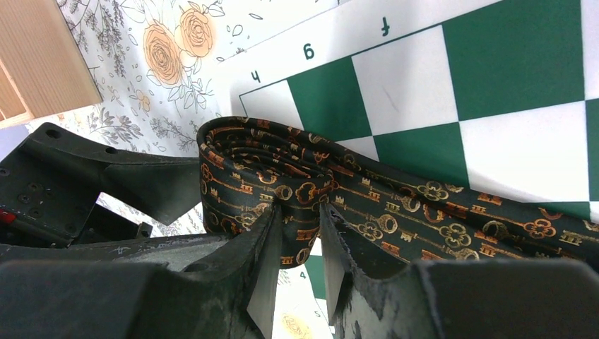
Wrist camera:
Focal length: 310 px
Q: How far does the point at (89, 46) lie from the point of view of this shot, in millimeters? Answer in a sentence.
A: The point at (89, 46) appears at a camera distance of 249 mm.
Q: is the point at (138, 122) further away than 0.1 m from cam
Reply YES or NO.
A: YES
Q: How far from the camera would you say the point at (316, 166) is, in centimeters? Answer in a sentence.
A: Seen from the camera, the point at (316, 166) lies at a depth of 15.9 cm.
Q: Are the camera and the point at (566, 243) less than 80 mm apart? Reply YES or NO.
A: NO
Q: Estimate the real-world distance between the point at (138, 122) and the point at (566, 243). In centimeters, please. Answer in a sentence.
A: The segment joining the point at (138, 122) and the point at (566, 243) has a length of 28.7 cm.
